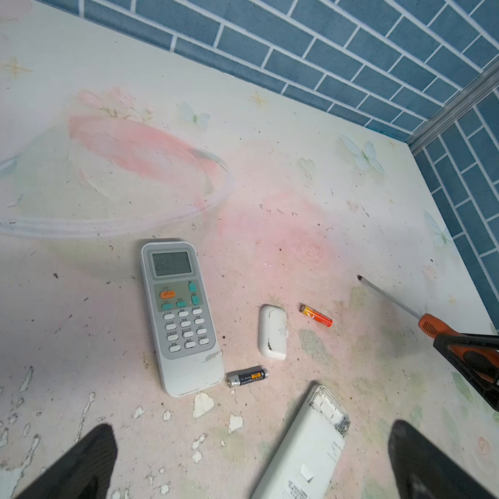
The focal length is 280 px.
Operator: To push the orange battery at pixel (316, 315) away from the grey-faced remote at pixel (182, 319), should I put my hand on the left or right side of the orange battery at pixel (316, 315), as seen from the camera?
Robot: Left
Operator: From the camera's viewpoint, should the open-backed white remote at pixel (306, 449) be moved left or right to close the sideways gap to the grey-faced remote at pixel (182, 319)?
Robot: Left
Operator: To drag a selection box from the center of the grey-faced remote at pixel (182, 319) to the center of the open-backed white remote at pixel (306, 449) in top-origin pixel coordinates, would the y displacement be positive or negative?
Robot: Positive
